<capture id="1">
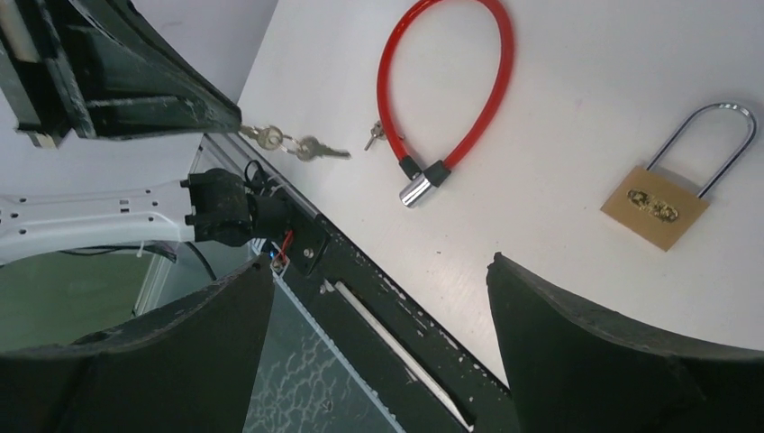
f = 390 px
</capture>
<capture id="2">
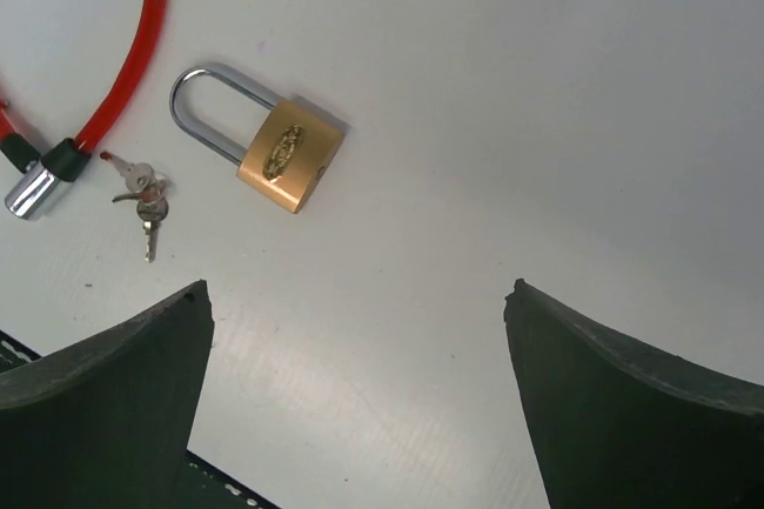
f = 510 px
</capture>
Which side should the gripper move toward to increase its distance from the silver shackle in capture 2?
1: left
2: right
2
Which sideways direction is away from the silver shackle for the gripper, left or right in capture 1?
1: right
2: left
2
